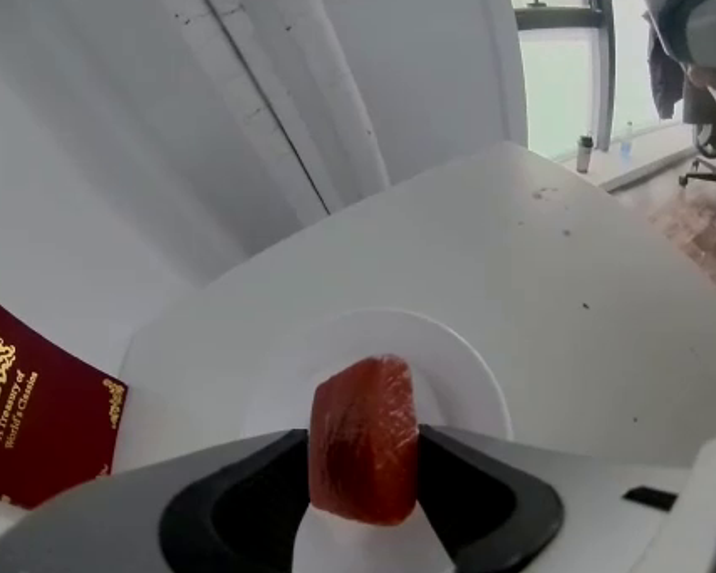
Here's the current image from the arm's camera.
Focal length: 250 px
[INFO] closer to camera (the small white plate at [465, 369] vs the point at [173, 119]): the small white plate at [465, 369]
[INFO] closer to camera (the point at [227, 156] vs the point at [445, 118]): the point at [227, 156]
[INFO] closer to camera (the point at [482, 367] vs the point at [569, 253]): the point at [482, 367]
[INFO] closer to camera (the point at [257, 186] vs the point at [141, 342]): the point at [141, 342]
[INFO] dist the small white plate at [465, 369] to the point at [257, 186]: 73.4 centimeters
